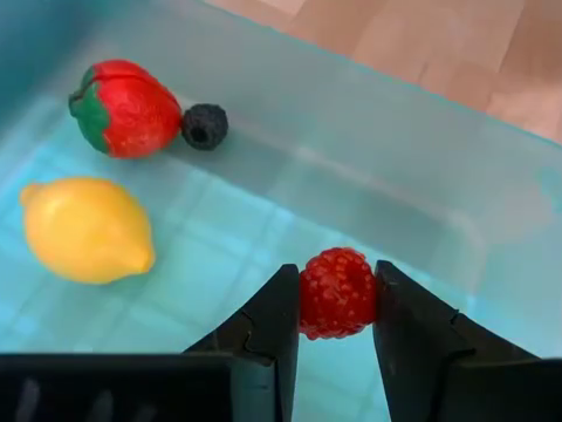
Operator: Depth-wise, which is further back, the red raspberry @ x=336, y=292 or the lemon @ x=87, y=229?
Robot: lemon
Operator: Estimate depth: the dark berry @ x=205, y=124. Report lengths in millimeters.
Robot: 192
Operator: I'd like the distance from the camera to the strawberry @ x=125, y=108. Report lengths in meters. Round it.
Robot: 0.17
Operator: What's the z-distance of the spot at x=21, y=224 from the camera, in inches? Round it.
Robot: 7
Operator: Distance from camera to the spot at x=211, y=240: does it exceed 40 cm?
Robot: no
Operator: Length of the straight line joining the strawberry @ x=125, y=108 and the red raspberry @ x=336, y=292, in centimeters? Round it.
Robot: 13
